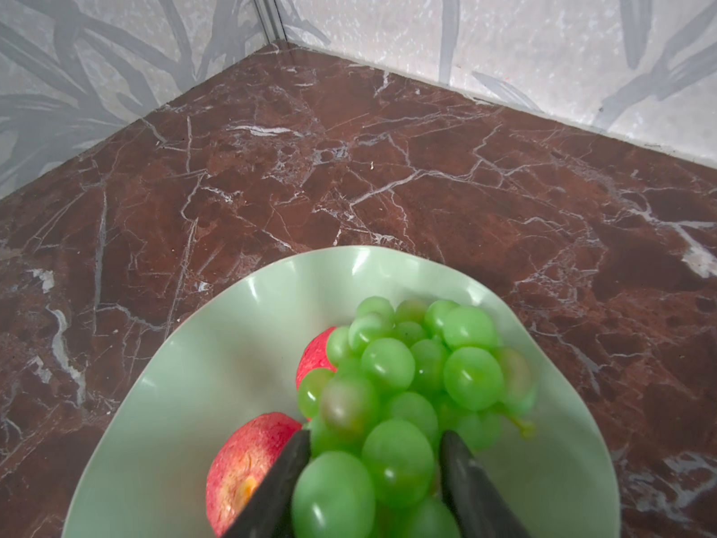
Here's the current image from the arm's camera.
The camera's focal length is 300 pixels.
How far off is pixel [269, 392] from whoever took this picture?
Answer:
19.9 centimetres
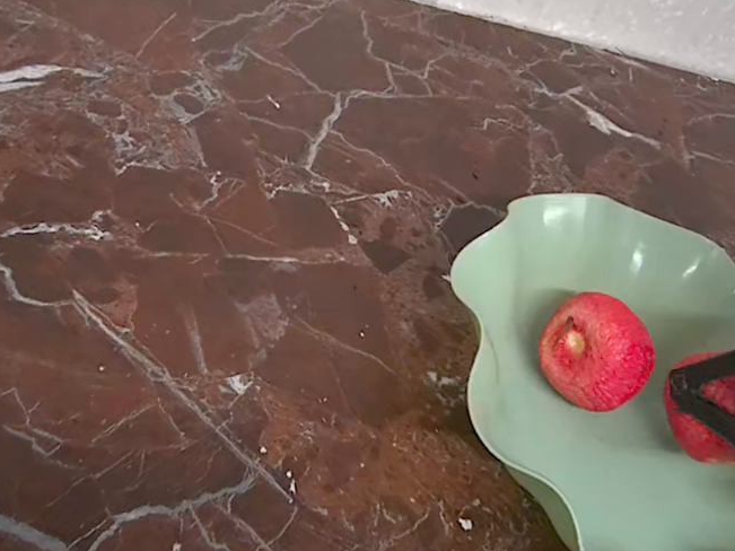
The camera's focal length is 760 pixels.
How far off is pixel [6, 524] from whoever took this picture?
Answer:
29.7 centimetres
